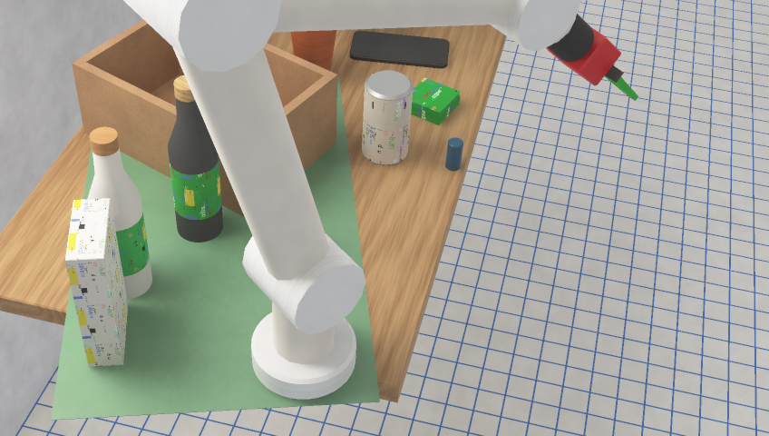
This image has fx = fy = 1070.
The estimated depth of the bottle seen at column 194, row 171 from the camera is one hundred twenty-nine centimetres.
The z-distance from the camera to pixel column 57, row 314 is one hundred twenty-nine centimetres.
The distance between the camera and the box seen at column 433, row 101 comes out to one hundred fifty-eight centimetres.
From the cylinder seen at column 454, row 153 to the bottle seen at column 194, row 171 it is thirty-eight centimetres.
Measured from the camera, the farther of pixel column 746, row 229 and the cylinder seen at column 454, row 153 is pixel column 746, row 229.
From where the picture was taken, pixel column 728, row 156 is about two hundred eighty-five centimetres away.
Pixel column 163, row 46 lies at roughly one hundred fifty-eight centimetres from the camera.
